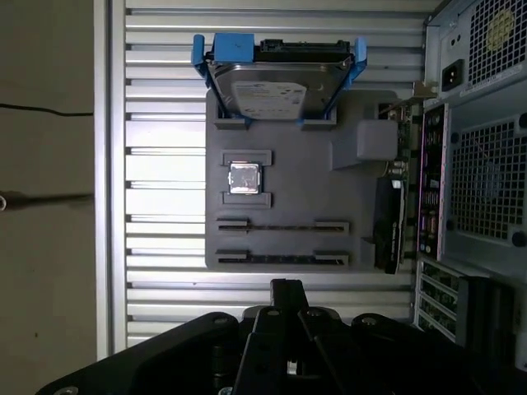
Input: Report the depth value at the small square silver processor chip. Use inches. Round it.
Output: 14 in.
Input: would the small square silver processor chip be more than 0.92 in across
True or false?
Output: True.
